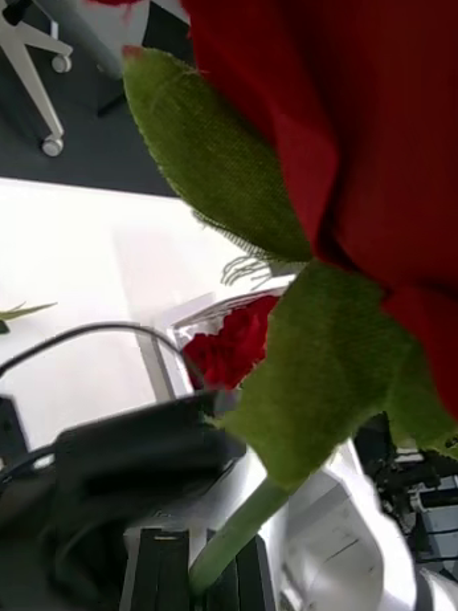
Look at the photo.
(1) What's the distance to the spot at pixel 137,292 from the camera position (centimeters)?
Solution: 68.8 centimeters.
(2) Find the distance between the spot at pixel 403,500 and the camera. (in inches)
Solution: 42.2 inches.
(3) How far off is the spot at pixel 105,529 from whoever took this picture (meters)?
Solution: 0.249 meters.
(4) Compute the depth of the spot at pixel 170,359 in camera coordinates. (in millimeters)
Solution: 650 millimeters.
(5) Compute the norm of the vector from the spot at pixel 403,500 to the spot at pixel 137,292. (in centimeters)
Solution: 73.1 centimeters.
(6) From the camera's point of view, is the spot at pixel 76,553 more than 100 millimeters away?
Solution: Yes.
